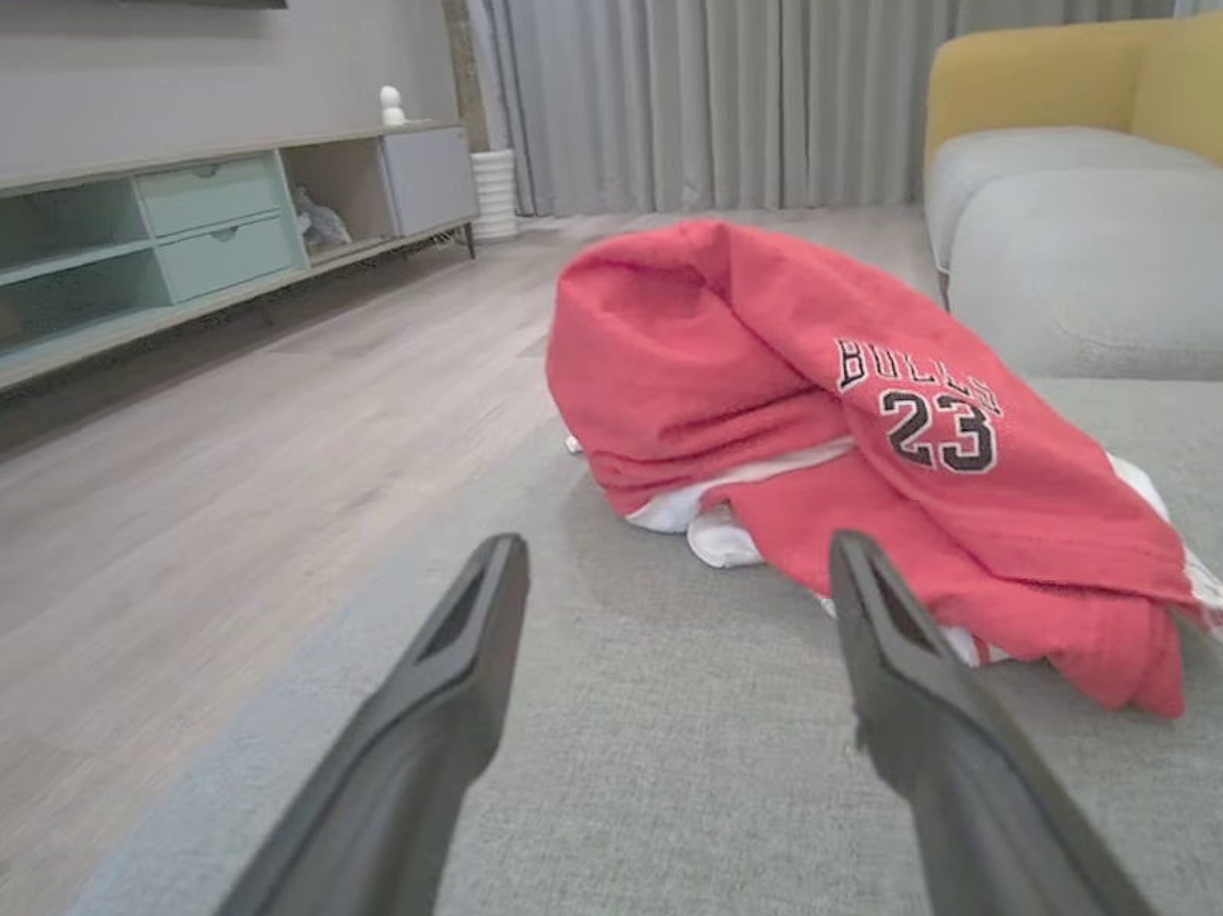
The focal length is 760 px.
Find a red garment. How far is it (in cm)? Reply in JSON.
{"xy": [744, 350], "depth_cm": 27.1}
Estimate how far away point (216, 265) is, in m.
1.813
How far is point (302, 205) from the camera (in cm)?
231.8
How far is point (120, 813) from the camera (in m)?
0.690
